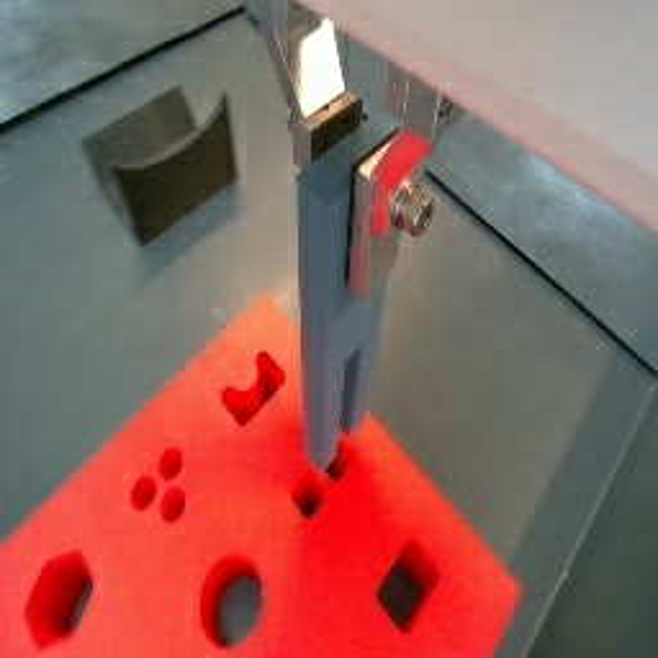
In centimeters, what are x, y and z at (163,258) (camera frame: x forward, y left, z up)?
(39.4, 15.5, 5.4)

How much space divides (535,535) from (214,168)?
381mm

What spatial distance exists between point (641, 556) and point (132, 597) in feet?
0.986

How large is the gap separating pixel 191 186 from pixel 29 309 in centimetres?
17.1

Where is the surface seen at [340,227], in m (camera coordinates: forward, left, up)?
(0.127, -0.006, 0.025)

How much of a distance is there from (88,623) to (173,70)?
49.9 centimetres

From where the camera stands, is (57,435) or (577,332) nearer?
(57,435)

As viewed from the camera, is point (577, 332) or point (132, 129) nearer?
point (577, 332)

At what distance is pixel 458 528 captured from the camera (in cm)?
24.5

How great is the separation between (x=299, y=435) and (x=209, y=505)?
65 millimetres

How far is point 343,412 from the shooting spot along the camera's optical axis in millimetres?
230

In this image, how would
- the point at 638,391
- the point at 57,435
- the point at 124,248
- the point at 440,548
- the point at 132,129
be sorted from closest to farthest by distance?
1. the point at 440,548
2. the point at 57,435
3. the point at 638,391
4. the point at 124,248
5. the point at 132,129

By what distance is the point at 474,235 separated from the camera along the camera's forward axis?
0.421 meters

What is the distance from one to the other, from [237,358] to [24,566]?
153 millimetres

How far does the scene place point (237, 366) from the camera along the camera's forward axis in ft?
0.945

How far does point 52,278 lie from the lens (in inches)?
14.95

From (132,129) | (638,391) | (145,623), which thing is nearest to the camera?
(145,623)

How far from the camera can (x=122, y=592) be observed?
8.83 inches

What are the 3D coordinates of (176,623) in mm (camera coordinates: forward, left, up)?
(219, 80, -120)

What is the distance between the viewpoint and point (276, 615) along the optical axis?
22.2 cm

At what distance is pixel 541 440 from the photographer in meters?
0.324

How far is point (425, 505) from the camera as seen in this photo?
9.87 inches

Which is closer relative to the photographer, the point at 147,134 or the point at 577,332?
the point at 577,332
